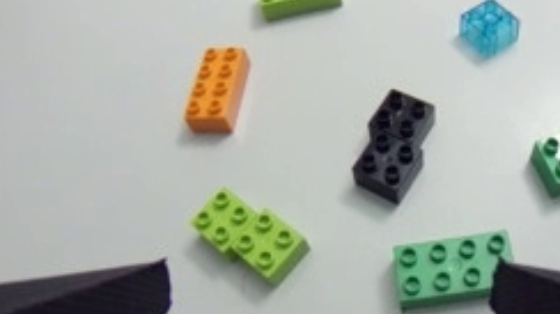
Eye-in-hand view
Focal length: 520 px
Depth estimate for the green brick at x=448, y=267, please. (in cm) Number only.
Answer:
26.3
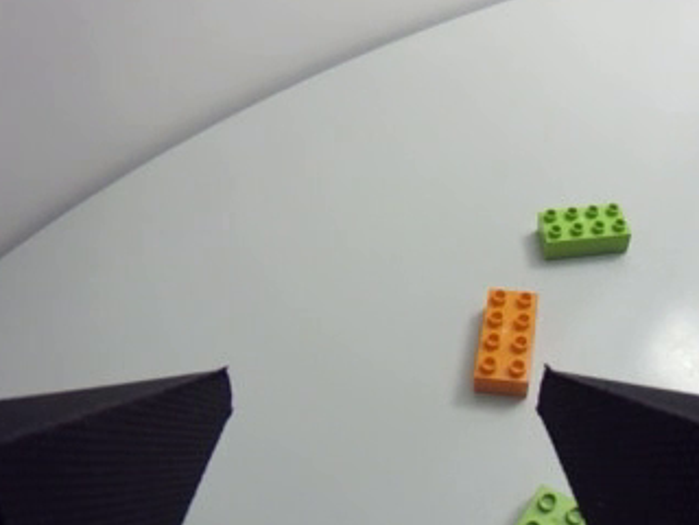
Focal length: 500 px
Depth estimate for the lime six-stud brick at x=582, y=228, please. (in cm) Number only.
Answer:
32.1
